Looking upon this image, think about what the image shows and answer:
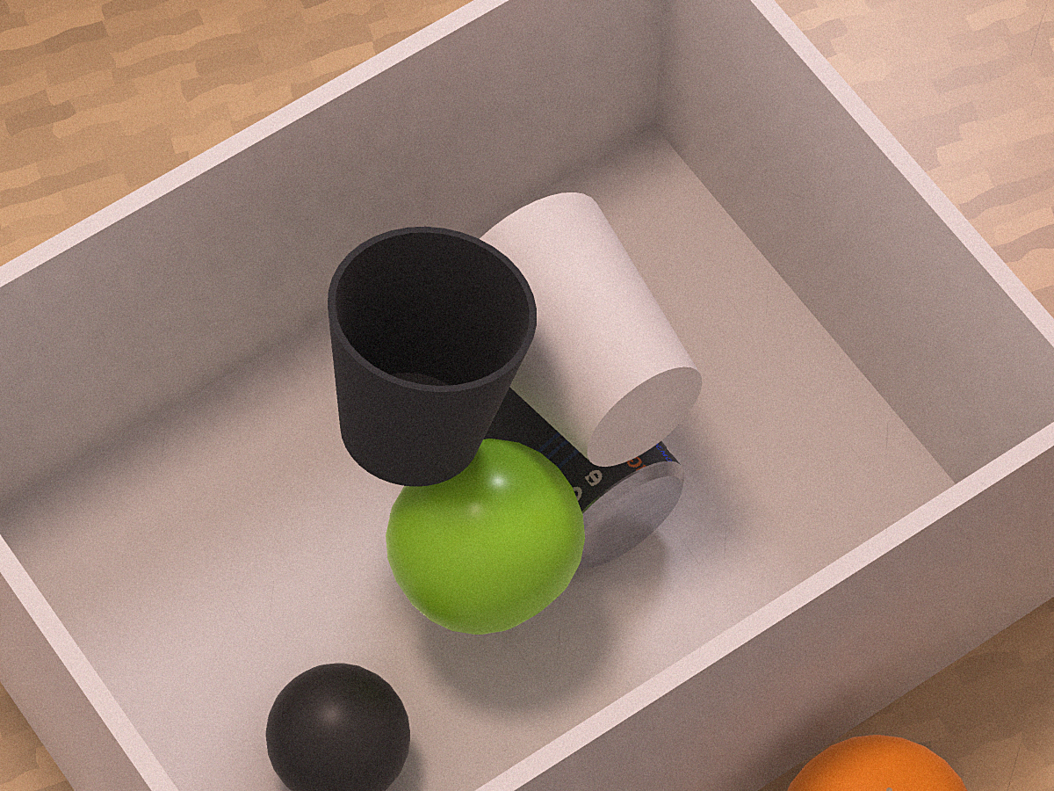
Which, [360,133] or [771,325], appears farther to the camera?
[771,325]

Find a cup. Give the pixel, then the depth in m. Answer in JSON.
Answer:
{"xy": [424, 337], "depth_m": 1.476}

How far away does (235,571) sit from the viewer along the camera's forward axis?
1.566 m

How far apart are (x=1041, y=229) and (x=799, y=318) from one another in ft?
0.402

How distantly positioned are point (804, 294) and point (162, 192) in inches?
12.58

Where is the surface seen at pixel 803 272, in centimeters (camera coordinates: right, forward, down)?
(12.3, 161.5, -5.4)

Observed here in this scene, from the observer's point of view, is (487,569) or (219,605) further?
(219,605)

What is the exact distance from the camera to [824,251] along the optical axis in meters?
1.582

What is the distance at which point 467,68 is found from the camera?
5.025 ft

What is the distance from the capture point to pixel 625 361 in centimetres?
145.8

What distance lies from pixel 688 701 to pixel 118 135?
453 mm

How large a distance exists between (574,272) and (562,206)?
0.108ft

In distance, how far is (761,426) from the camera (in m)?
1.603

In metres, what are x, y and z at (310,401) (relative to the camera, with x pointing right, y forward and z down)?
(-0.096, 1.607, 0.003)

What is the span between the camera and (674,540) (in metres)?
1.576

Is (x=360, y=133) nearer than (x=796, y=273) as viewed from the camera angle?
Yes

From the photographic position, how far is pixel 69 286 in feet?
4.827

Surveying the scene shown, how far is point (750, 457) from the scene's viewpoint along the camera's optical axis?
159.5 centimetres
